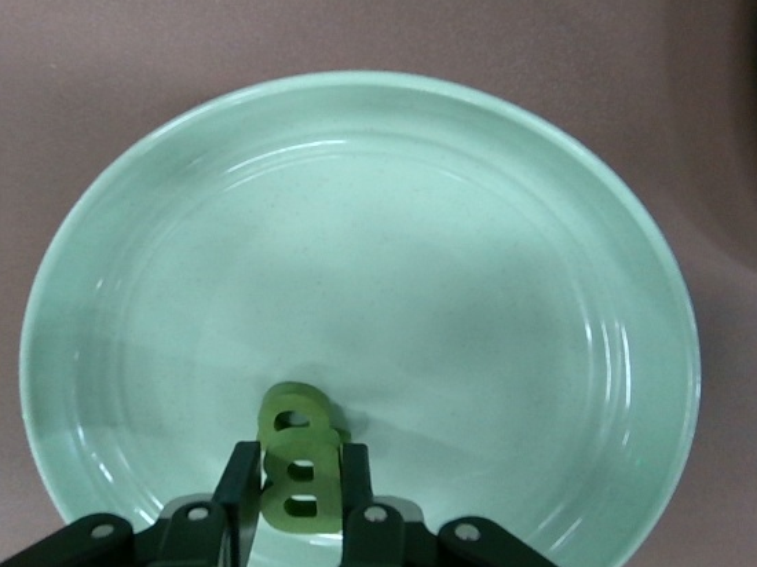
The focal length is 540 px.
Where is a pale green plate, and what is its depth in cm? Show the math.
Location: (391, 241)
Edges: (39, 271), (697, 355)
Size in the image = sqrt((697 - 39)**2 + (355 - 271)**2) = 663 px
True size ~ 18.1 cm
Depth = focal length * true size / size in the image = 540 * 18.1 / 663 = 14.7 cm
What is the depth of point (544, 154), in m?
0.13
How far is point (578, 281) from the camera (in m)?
0.16
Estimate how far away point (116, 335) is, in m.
0.17
